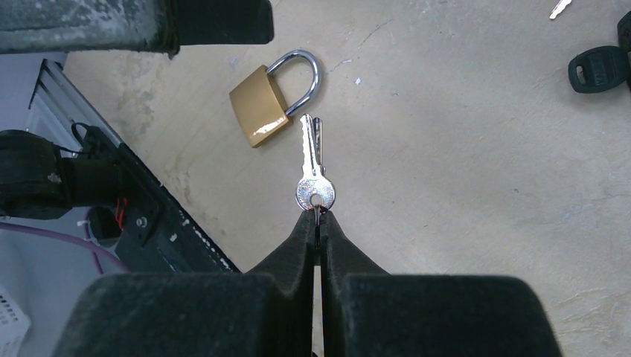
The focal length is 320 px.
Query: Compute the depth of the padlock at column 263, row 111 in camera coordinates. No need to be exact.
Result: around 312 millimeters
Query: Check which of the small silver key at column 314, row 184 and the black key at column 599, row 71 is farther from the camera.
Result: the black key
Query: How long is the padlock at column 263, row 111 please? No need to be exact.
Result: around 98 millimeters
